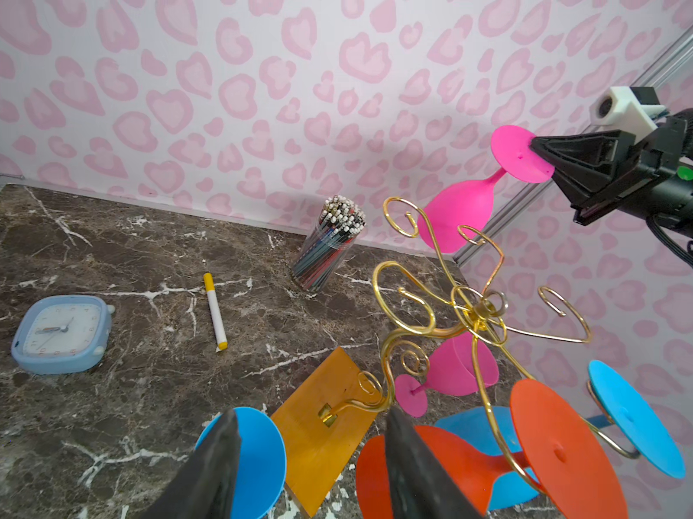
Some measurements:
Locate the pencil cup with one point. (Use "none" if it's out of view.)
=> (x=328, y=243)
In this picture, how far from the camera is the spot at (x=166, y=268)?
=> 49 centimetres
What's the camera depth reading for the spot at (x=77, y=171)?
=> 49 centimetres
